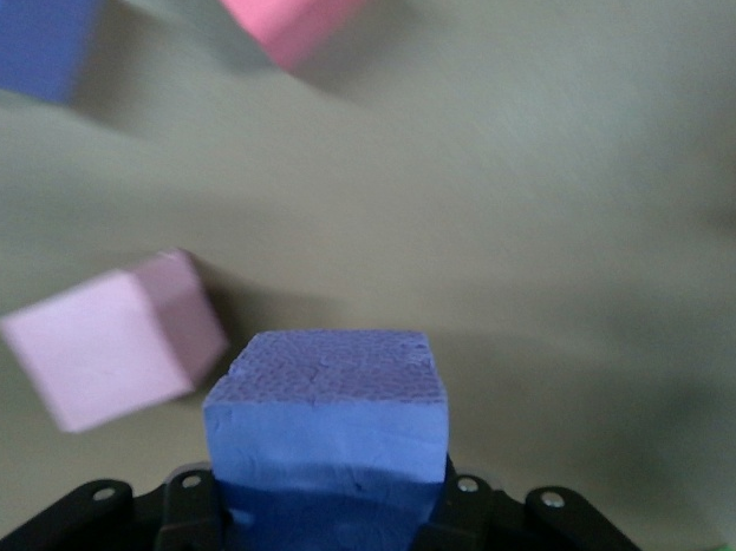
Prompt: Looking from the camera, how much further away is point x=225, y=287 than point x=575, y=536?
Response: 0.156 m

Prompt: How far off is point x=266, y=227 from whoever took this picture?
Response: 0.242 m

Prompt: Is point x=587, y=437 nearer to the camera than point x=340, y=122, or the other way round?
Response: Point x=340, y=122

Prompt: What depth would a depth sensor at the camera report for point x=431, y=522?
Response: 0.092 m

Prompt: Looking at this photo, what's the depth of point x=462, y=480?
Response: 0.115 m

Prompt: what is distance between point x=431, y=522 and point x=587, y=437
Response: 0.219 m

